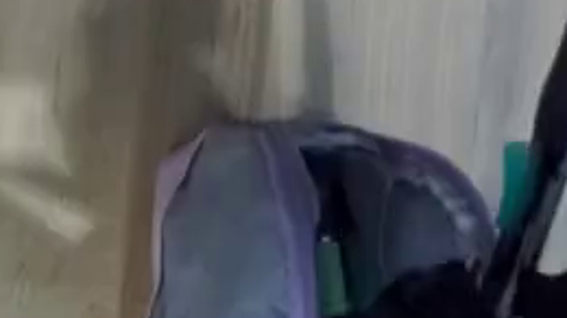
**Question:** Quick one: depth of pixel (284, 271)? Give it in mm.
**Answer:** 214 millimetres

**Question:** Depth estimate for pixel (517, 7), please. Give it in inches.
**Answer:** 13.5 inches

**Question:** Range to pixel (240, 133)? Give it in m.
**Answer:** 0.245 metres

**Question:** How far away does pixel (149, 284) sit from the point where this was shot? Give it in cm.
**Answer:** 29.8 centimetres

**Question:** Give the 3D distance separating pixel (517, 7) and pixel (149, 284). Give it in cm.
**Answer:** 19.3 centimetres

